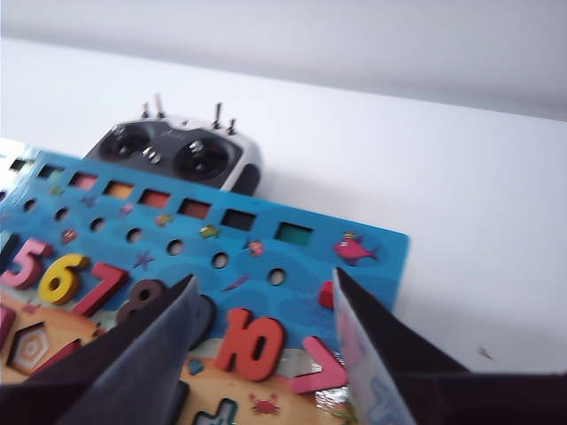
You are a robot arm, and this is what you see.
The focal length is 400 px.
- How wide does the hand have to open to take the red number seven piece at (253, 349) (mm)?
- 38mm
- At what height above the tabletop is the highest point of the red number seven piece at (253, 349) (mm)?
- 48mm
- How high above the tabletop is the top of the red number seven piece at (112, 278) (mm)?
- 50mm
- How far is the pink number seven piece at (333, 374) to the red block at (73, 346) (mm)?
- 178mm
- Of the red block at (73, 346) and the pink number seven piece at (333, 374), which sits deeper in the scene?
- the red block
